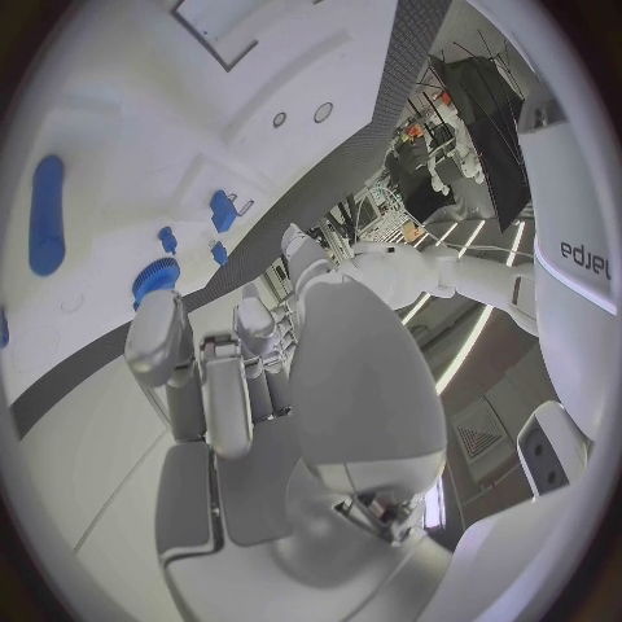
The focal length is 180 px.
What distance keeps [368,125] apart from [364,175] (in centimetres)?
27.2

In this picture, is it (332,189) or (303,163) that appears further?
(332,189)

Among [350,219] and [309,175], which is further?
[350,219]

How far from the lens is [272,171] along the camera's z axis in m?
0.171

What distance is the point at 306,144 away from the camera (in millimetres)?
162

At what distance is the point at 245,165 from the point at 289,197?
162 mm

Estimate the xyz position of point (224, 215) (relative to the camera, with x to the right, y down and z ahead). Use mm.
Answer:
(-70, -67, 135)

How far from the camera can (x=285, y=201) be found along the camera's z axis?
0.953ft

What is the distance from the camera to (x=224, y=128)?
0.087 m

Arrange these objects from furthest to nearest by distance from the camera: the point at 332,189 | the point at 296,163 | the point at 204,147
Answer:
the point at 332,189 > the point at 296,163 > the point at 204,147

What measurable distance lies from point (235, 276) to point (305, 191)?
0.268 meters

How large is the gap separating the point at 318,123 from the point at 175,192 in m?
0.142

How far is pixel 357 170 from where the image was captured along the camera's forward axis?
372 millimetres

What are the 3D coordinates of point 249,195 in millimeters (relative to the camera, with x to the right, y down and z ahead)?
(-64, -107, 179)

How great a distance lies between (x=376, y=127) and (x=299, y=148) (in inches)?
7.10

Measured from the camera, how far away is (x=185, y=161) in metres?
0.087

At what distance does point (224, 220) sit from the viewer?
13.6cm

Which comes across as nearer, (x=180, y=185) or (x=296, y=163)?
(x=180, y=185)

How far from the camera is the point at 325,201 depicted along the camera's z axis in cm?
44.3

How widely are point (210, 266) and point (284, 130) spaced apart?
21.8cm

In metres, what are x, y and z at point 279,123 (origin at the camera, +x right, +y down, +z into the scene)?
(-0.021, -0.123, 0.112)

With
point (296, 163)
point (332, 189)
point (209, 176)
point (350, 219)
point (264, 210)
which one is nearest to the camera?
point (209, 176)

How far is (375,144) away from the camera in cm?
28.6
